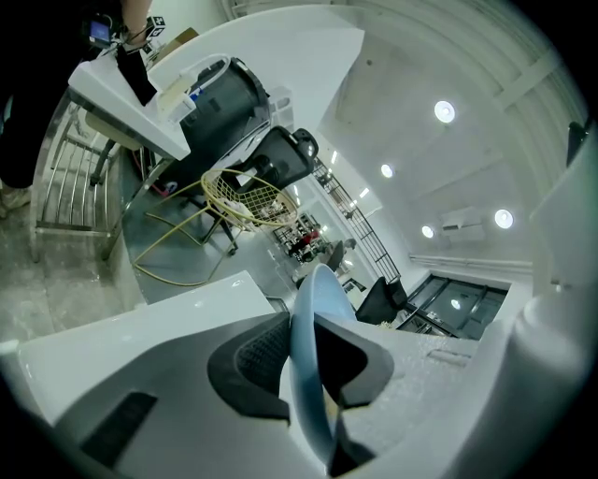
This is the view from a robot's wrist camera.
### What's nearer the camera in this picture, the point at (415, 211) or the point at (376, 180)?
point at (415, 211)

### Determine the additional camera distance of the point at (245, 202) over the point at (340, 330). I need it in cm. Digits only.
82.1

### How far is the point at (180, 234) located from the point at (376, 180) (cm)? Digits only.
691.7

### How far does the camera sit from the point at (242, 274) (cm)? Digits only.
34.0

